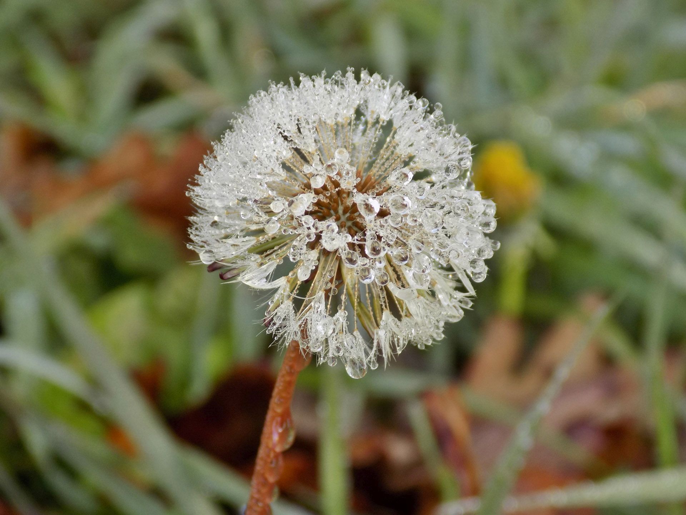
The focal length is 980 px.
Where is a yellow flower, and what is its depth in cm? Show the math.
Pixel: (506, 178)
Edge pixels: (488, 143), (524, 211)
Size in the image = sqrt((524 - 488)^2 + (211 - 143)^2) = 77 px
Real size ≈ 1.8 cm
Distance from the camera = focal length * real size / size in the image = 980 * 1.8 / 77 = 22.9 cm
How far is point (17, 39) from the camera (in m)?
0.306
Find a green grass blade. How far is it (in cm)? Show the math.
Pixel: (658, 379)
Edge pixels: (659, 281), (666, 465)
Size in the image = sqrt((666 - 659)^2 + (465 - 281)^2) = 184 px
Real size ≈ 3.4 cm
Distance from the camera = focal length * real size / size in the image = 980 * 3.4 / 184 = 18.1 cm
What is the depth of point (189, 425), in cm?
19.4
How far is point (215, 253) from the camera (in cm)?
12.1
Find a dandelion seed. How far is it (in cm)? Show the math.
Pixel: (346, 215)
Edge pixels: (235, 118), (460, 316)
Size in the image = sqrt((460 - 235)^2 + (316 - 118)^2) = 300 px
Real size ≈ 3.7 cm
Distance from the camera = focal length * real size / size in the image = 980 * 3.7 / 300 = 12.1 cm
